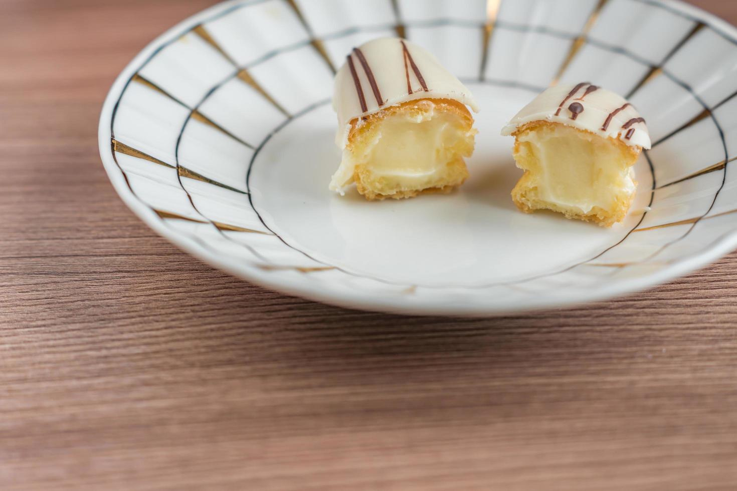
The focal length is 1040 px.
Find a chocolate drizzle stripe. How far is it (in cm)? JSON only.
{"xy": [370, 76], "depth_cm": 30.2}
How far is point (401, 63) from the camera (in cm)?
30.3
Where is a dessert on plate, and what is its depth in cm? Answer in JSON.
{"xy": [401, 122], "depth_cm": 29.9}
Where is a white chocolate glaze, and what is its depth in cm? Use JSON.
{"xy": [586, 112], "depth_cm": 28.4}
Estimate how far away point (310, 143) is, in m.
0.329
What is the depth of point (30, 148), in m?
0.339
